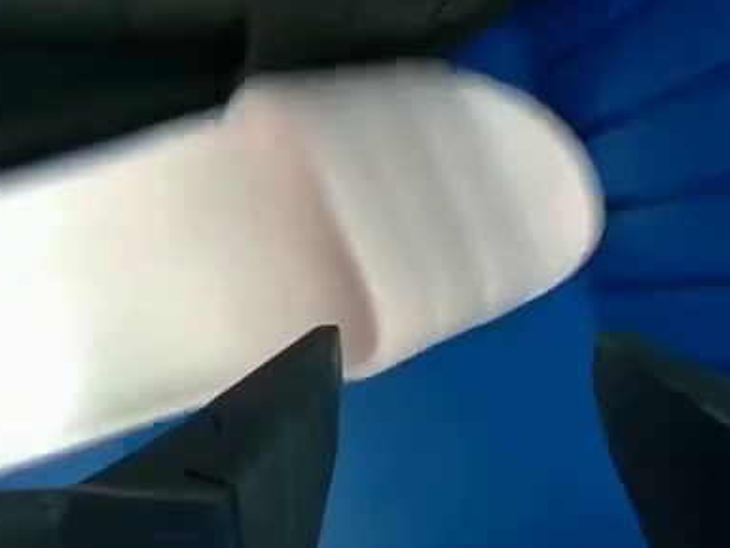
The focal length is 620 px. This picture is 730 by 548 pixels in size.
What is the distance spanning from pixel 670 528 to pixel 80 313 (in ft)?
0.49

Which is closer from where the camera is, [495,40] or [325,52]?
[325,52]

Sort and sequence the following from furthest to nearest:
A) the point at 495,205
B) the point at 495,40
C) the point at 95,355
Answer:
1. the point at 495,40
2. the point at 495,205
3. the point at 95,355

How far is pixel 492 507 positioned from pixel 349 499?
2.25 inches

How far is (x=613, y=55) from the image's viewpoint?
212 millimetres

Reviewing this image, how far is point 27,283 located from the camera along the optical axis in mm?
168

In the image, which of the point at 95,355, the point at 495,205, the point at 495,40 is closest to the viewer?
the point at 95,355

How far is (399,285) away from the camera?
0.18 metres

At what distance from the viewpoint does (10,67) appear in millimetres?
155

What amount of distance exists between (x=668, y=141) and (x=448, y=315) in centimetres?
9.8

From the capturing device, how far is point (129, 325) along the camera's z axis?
0.17m

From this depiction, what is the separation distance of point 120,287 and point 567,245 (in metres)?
0.15

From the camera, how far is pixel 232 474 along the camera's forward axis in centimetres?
6.0

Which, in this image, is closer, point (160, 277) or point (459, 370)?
point (160, 277)

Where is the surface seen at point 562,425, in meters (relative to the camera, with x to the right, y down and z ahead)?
(0.082, 0.062, 0.251)

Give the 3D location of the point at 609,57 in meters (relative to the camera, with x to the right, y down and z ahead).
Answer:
(0.089, -0.078, 0.214)

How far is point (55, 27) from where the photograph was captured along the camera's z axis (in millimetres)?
145

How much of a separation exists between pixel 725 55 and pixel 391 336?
0.424 feet

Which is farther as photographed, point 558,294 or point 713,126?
point 558,294

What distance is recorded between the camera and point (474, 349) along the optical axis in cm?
24.4

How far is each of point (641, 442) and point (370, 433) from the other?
15.4 centimetres

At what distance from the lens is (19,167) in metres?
0.19

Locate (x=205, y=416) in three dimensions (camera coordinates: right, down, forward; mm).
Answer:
(-18, 16, 73)
